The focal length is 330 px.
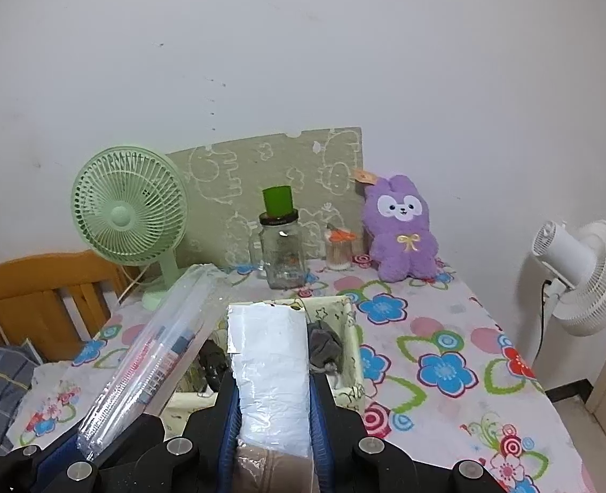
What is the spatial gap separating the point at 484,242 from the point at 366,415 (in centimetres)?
61.1

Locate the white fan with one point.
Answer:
(588,276)

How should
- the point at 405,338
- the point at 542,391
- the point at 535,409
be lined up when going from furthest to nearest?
the point at 405,338 > the point at 542,391 > the point at 535,409

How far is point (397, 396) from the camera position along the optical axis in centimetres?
34.2

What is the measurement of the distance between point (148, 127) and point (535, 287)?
1096mm

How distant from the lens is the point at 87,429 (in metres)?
0.095

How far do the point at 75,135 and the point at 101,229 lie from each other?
1.167ft

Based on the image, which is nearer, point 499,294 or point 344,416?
point 344,416

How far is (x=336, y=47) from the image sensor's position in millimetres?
599

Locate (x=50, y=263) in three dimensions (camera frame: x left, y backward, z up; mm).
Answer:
(684, -706, -17)

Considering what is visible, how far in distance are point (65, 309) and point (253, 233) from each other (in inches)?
24.68

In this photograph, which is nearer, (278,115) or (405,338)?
(405,338)

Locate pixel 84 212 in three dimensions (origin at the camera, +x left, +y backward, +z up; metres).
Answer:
(0.374, -0.479, 0.074)

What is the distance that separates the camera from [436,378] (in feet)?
1.179

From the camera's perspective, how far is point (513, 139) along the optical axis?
2.152 feet

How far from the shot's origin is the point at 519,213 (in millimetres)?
718

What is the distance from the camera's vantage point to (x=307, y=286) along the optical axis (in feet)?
2.042

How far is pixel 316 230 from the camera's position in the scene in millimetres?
737

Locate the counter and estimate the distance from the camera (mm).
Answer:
[463,340], 419 mm
